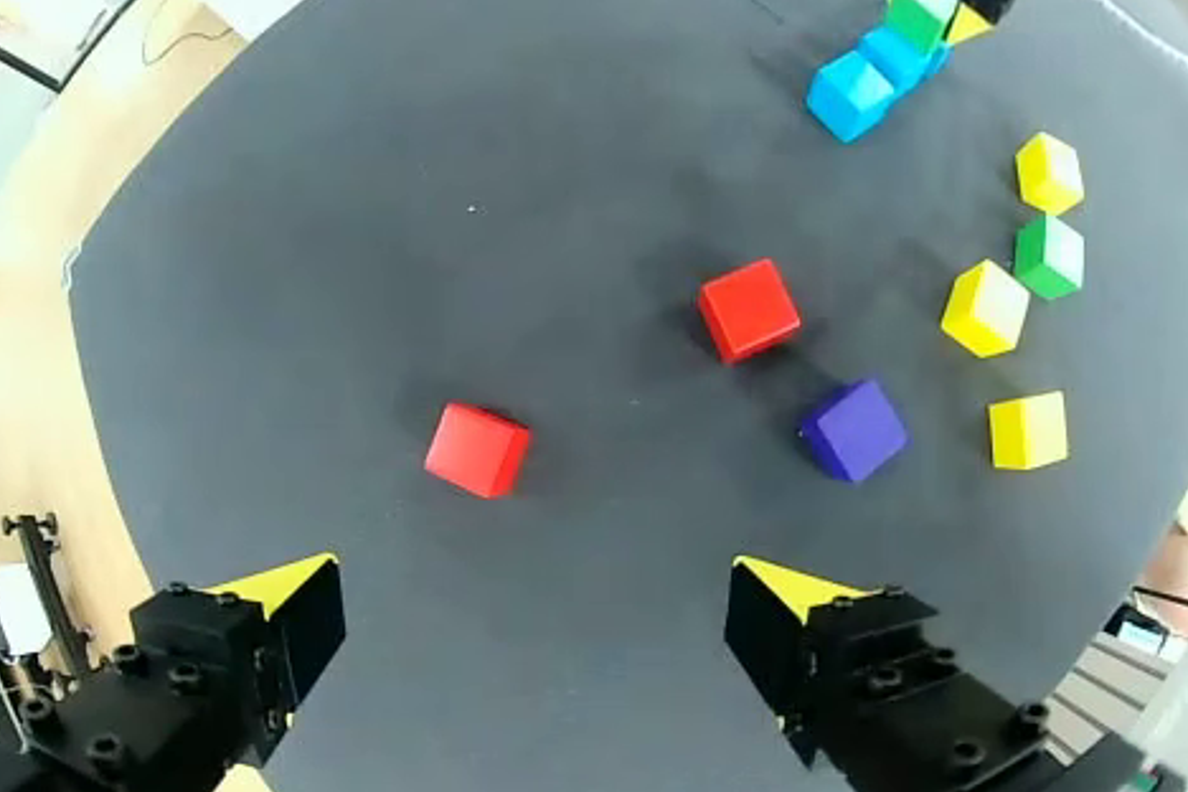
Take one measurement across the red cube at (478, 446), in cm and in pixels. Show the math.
Real span ≈ 3.2 cm
Edges: (463, 487), (491, 414)
Span in the image = √((491 − 463)² + (487 − 414)²) = 78 px
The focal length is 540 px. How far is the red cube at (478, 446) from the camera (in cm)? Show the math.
Depth = focal length × real span / span in the image = 540 × 3.2 / 78 = 22.2 cm
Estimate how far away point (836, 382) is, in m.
0.21
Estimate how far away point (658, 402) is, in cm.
22.4
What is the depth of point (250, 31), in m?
1.12
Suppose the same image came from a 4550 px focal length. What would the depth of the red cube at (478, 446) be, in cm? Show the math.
Depth = focal length × real span / span in the image = 4550 × 3.2 / 78 = 186.7 cm
